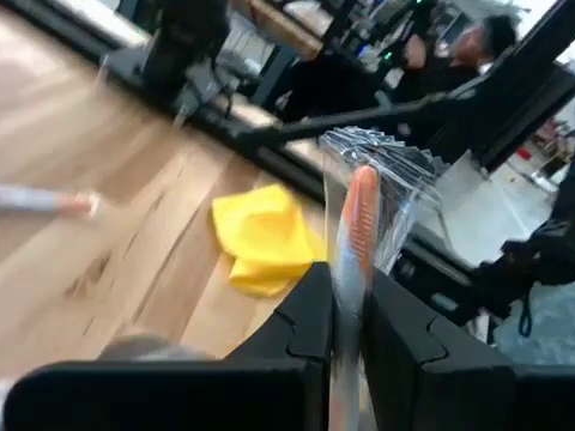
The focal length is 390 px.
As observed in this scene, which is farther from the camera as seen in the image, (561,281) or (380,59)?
(380,59)

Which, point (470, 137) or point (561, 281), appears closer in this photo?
point (470, 137)

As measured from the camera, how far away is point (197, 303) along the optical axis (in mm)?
333

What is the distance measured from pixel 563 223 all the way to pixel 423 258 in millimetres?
207

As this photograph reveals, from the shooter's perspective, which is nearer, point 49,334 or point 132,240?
point 49,334

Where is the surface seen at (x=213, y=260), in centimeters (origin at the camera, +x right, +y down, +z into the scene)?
(-7.1, 4.4, 38.0)

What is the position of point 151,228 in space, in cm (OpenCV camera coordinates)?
(-12.6, 1.2, 36.6)

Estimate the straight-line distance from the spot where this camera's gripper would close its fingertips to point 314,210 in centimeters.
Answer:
44.6

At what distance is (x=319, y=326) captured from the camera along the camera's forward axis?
69mm

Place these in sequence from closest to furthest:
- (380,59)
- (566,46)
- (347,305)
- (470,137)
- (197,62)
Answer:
(347,305) < (566,46) < (470,137) < (197,62) < (380,59)

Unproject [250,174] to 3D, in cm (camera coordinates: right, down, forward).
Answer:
(-4.8, -5.6, 52.6)

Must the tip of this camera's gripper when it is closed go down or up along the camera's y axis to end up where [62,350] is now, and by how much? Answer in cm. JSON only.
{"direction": "down", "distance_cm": 6.6}

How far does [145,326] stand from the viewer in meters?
0.293

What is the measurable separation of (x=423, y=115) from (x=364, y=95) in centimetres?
143.9

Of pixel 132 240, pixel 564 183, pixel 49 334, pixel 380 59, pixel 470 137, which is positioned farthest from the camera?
pixel 380 59

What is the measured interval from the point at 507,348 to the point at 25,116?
96.01 inches

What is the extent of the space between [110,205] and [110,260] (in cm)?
6.4

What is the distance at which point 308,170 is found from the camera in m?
0.588

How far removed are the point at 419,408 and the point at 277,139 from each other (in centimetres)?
48.9

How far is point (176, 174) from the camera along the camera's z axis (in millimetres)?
443

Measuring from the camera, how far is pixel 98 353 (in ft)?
0.859

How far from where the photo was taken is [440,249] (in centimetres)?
63.2

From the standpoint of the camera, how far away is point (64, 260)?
0.296 metres

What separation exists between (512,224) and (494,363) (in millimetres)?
5077

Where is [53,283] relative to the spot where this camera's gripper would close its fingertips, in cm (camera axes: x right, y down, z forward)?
(-18.1, 2.8, 17.1)

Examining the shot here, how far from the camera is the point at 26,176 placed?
33.2cm

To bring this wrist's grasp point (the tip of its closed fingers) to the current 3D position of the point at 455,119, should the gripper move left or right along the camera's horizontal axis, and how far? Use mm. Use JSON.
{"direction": "right", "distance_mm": 193}
